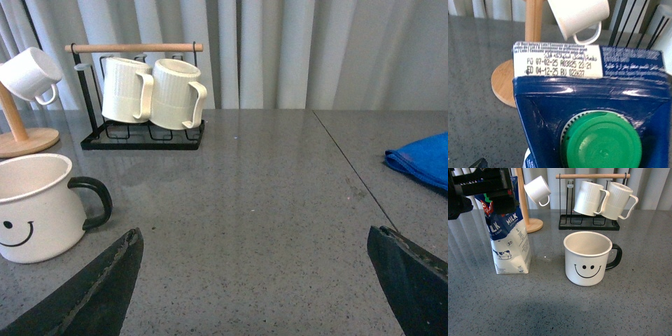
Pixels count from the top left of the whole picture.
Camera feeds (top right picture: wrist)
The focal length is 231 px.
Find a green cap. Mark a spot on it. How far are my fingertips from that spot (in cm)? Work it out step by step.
Where the fingertips would meet: pixel (580, 162), depth ~ 10.2 cm
Green cap: pixel (601, 153), depth ~ 8.1 cm
Forward = object depth - fingertip depth = 8.1 - 10.2 = -2.1 cm
Right of the fingertips ~ 0.6 cm
Down from the fingertips ~ -0.7 cm
Total distance = sqrt(forward**2 + right**2 + down**2) = sqrt((-2.1)**2 + 0.6**2 + (-0.7)**2) = 2.3 cm
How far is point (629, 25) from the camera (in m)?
0.538
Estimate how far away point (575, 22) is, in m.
0.289
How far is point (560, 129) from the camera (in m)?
0.086
